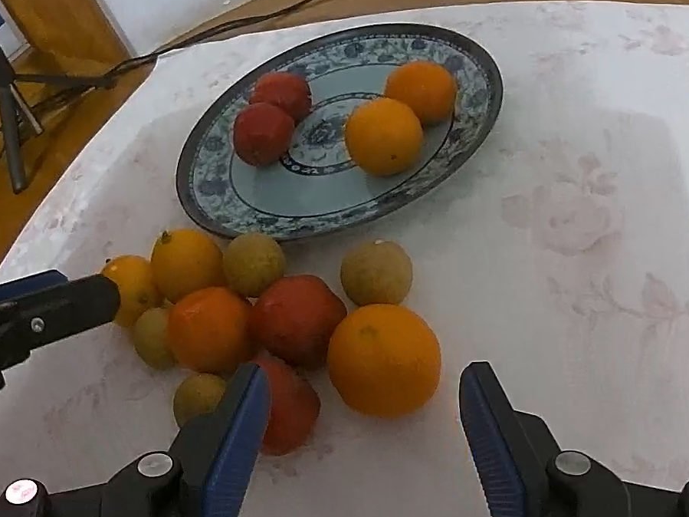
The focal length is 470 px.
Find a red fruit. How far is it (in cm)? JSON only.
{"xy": [261, 126], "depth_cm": 22.3}
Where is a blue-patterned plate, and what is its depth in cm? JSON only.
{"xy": [313, 192], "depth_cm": 21.8}
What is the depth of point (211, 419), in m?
0.088
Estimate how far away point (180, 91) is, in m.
0.350
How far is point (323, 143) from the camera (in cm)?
23.9
